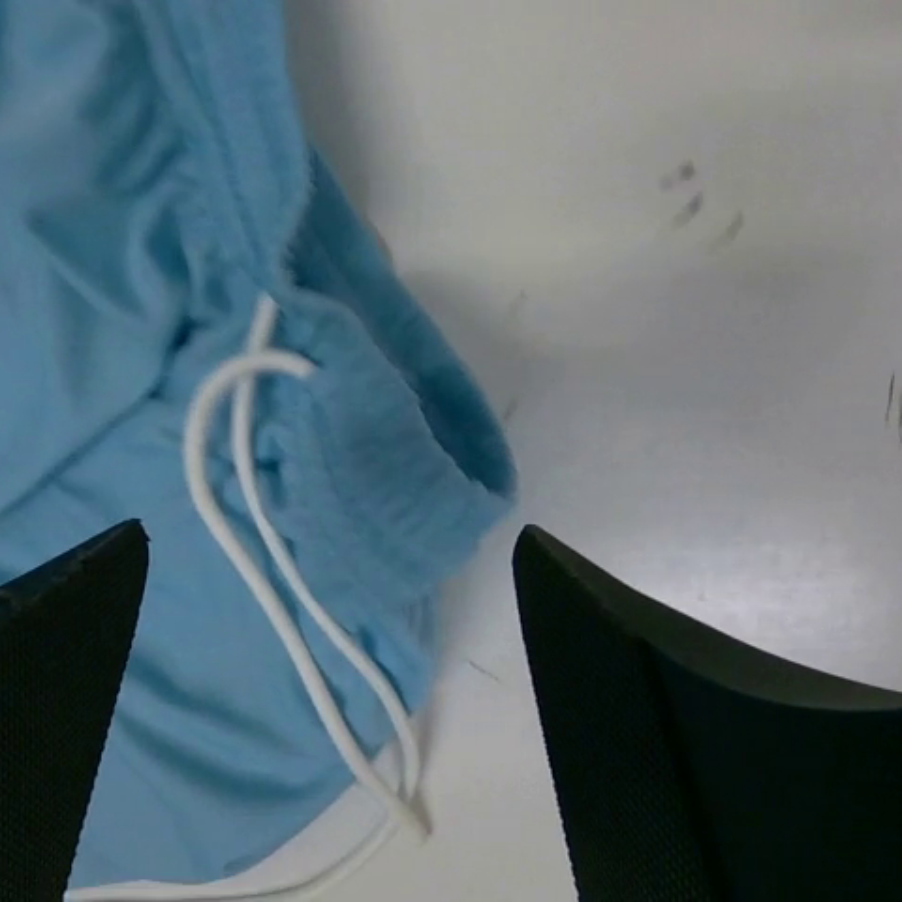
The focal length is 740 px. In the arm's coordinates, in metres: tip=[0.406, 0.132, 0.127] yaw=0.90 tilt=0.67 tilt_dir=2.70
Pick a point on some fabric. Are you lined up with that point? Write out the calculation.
Fabric: at (21, 211)
Where the gripper would land if lowered vertically: (374, 471)
Offset right in the picture ~ -0.113 m
Offset up in the picture ~ 0.073 m
Picture right, in the arm's axes = (cos(yaw), sin(yaw)) = (cos(0.90), sin(0.90)) = (0.622, 0.783)
Picture up, in the arm's axes = (-sin(yaw), cos(yaw)) = (-0.783, 0.622)
Move = offset right * picture right + offset up * picture up = -0.113 * (0.622, 0.783) + 0.073 * (-0.783, 0.622) = (-0.127, -0.043) m
Target = tip + move = (0.406, 0.132) + (-0.127, -0.043) = (0.279, 0.089) m
Distance to move = sqrt((-0.127)**2 + (-0.043)**2) = 0.134 m
Lined up (within 0.02 m)? 0.134 >= 0.02, so no
